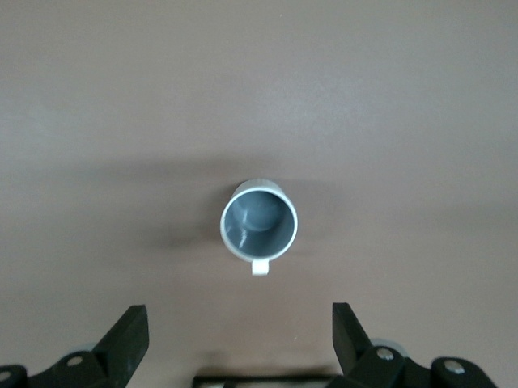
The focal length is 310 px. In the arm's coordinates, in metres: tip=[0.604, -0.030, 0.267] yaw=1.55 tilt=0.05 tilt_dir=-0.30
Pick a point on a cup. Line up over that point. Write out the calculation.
Cup: at (260, 222)
Going straight down, the gripper lands at: (253, 207)
Gap right in the image ≈ 0.007 m
Gap up in the image ≈ -0.022 m
Image right, in the arm's axes = (cos(yaw), sin(yaw)) = (cos(1.55), sin(1.55)) = (0.021, 1.000)
Image up, in the arm's axes = (-sin(yaw), cos(yaw)) = (-1.000, 0.021)
Move = gap right · image right + gap up · image up = 0.007 · (0.021, 1.000) + (-0.022) · (-1.000, 0.021) = (0.022, 0.007) m
Target = tip + move = (0.604, -0.030) + (0.022, 0.007) = (0.626, -0.023) m
Distance to move = √(0.022² + 0.007²) = 0.023 m
Lined up before the move (within 0.02 m)? 0.023 ≥ 0.02, so no
